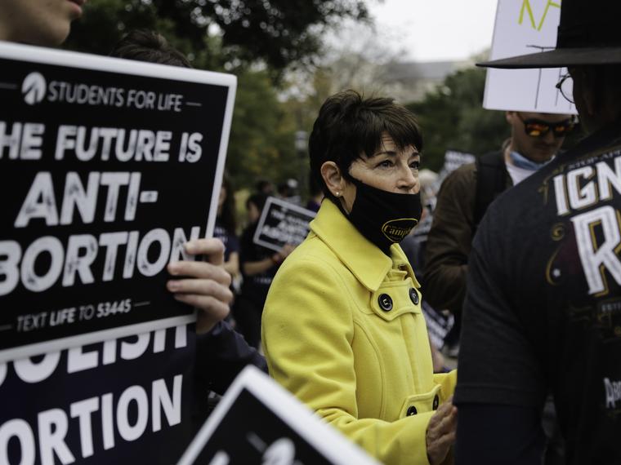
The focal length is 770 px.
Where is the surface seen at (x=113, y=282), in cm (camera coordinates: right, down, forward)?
(-41, 10, 160)

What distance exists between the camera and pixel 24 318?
1.48 meters

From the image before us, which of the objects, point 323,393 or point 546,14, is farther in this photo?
point 546,14

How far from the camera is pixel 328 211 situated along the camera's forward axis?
2634 millimetres

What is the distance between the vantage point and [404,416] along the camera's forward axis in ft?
7.63

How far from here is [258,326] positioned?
719 cm

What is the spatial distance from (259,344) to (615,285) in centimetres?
637

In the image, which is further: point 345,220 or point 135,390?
point 345,220

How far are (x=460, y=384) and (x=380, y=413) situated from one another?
2.45ft

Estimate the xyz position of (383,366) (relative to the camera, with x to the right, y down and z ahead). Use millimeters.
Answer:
(222, 407, 2317)

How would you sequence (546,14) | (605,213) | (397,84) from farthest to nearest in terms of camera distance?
(397,84) → (546,14) → (605,213)

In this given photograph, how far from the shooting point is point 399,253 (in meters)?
2.70

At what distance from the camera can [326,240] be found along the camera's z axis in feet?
8.24

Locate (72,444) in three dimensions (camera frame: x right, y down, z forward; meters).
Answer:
(-0.49, 0.44, 1.59)

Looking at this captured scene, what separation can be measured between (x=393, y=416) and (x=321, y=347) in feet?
1.09

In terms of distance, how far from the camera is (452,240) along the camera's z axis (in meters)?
3.98

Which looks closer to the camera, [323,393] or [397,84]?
[323,393]

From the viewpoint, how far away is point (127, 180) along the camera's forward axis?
1585 mm

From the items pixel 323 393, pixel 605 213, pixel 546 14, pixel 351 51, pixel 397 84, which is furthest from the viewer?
pixel 397 84

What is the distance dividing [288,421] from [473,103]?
4181 cm

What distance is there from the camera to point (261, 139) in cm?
3666

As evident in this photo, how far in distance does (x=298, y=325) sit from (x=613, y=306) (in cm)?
101

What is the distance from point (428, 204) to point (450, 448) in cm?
503
